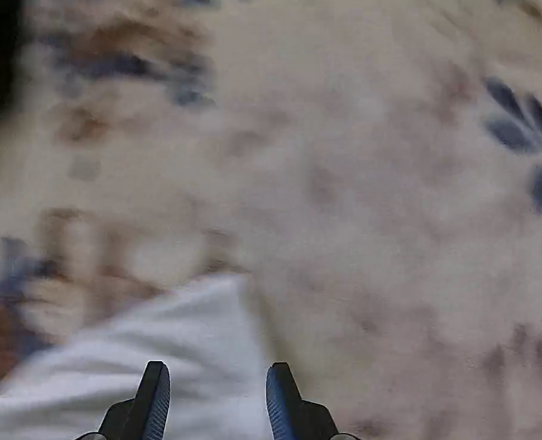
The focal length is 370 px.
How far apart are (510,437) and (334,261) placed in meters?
0.117

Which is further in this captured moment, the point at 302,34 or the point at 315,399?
the point at 302,34

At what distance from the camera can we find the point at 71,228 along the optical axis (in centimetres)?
19.4

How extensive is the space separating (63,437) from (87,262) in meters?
0.098

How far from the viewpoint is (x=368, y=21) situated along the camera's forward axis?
19.0 centimetres

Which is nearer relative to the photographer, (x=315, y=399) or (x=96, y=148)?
(x=315, y=399)

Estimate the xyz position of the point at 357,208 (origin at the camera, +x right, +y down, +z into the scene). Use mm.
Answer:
(39, -6, 162)

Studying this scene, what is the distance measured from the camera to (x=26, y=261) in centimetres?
19.6

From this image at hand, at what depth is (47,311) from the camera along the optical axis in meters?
0.181

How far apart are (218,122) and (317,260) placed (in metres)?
0.089

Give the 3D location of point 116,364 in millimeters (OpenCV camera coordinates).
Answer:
(-73, 68, 155)

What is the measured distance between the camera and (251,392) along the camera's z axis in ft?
0.475

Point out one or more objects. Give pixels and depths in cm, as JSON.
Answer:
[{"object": "white garment", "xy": [76, 393], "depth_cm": 15.0}]

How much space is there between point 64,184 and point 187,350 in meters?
0.134

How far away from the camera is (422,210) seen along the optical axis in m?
0.156

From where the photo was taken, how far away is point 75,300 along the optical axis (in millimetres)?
179

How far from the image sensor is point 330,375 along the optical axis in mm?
143
